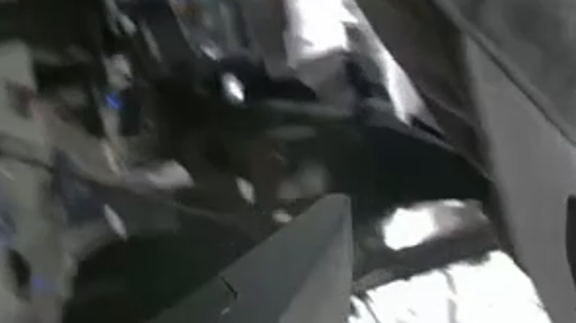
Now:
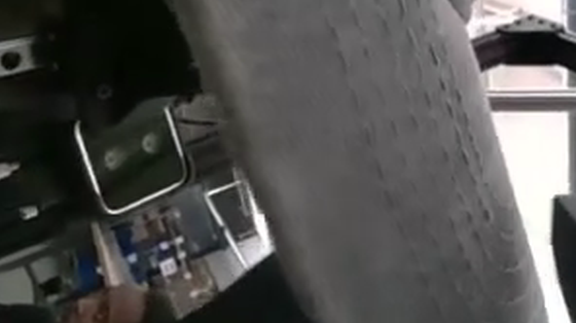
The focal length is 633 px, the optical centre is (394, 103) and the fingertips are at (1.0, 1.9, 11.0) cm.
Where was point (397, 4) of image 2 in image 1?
[564, 161]
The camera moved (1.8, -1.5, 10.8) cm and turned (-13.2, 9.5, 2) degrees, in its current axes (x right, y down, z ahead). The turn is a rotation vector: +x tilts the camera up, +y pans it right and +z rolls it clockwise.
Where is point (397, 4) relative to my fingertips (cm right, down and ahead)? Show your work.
Match in image 1: (564, 161)
Lens distortion: small
Corrected for the turn = (564, 161) rotated by (13.2, -9.5, -2) degrees = (455, 11)
Shift in x = 455 - 397 = 58 px
Pixels from centre = 455 - 394 = 61 px
Depth = (focal length * move right - pixels from centre * move ahead) / shift = (633 * 1.8 - 61 * 10.8) / 58 = (1139.4 - 658.8) / 58 = 480.6 / 58 = 8.3 cm
Right of the camera = (x - centre x) * depth / focal length = (397 - 394) * 8.3 / 633 = 0.0 cm
Down from the camera = (y - centre y) * depth / focal length = (4 - 103) * 8.3 / 633 = -1.3 cm
Offset = (right, down, depth) - fingertips = (0.0, -1.3, 8.3) - (1.0, 1.9, 11.0) = (-1.0, -3.2, -2.7) cm
Is that point where the fingertips would close? no
